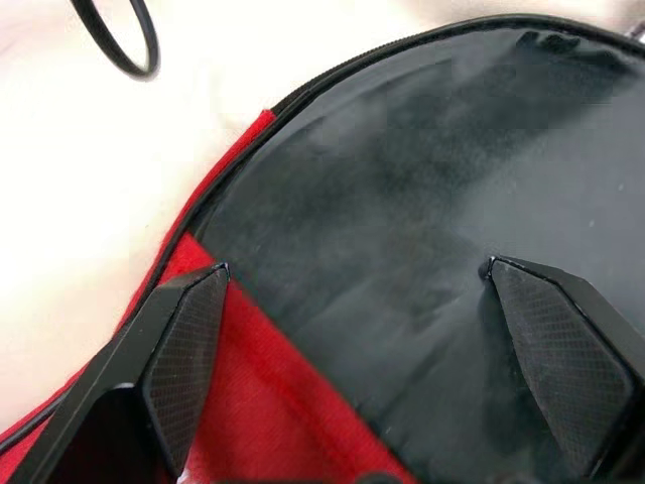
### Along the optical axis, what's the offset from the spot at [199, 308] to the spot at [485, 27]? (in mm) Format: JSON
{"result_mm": 61}

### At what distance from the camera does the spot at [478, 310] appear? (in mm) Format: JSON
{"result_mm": 100}

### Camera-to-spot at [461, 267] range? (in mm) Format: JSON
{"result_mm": 105}

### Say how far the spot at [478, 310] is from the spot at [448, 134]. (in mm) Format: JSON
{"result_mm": 54}

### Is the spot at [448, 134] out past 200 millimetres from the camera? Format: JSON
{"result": false}

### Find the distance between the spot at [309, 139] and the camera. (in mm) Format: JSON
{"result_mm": 119}

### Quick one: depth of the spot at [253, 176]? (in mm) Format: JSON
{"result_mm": 113}

